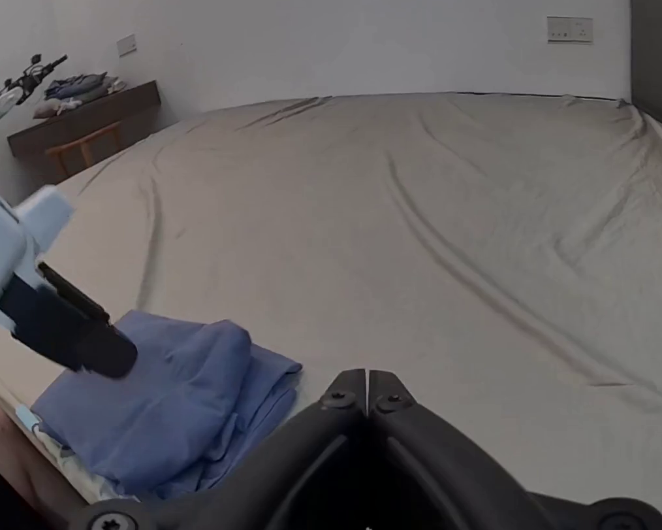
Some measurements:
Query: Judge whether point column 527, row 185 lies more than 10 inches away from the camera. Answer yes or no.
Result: Yes.
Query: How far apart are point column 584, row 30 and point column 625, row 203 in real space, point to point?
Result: 97.5 centimeters or so.
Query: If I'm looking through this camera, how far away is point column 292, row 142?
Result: Looks like 97.1 centimeters.
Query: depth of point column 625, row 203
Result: I'd say 44.8 centimeters.
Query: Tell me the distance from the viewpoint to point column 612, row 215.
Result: Its depth is about 43.1 centimeters.
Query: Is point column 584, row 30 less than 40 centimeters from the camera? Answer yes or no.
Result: No.
